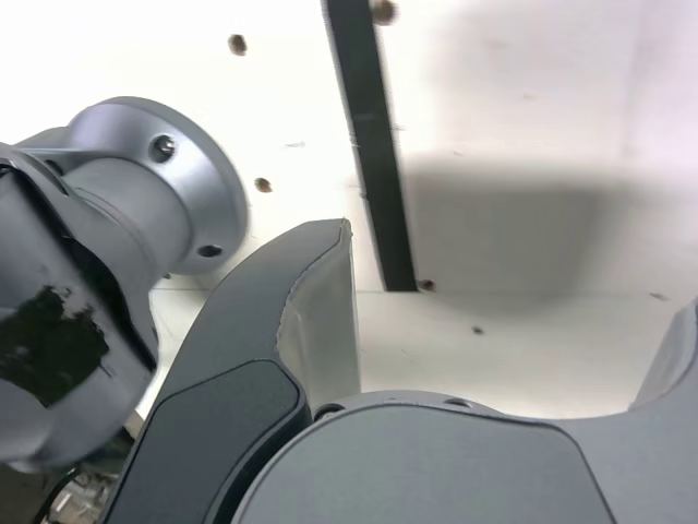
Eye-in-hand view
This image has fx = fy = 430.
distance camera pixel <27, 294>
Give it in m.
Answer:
approximately 0.146 meters
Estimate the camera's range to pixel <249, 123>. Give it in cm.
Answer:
approximately 20.2 centimeters
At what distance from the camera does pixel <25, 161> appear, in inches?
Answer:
approximately 5.9 inches
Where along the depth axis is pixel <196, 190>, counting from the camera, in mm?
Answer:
approximately 213 millimeters
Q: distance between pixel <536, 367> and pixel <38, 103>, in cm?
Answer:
approximately 31.7 centimeters
